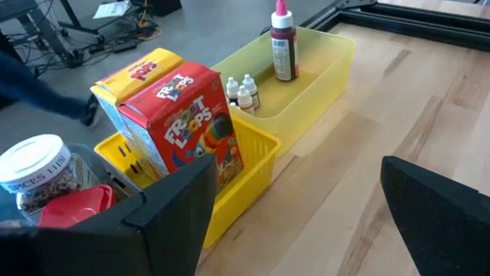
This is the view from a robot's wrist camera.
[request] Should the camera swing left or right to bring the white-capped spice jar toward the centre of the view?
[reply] left
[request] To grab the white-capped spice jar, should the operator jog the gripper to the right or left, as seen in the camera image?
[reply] left
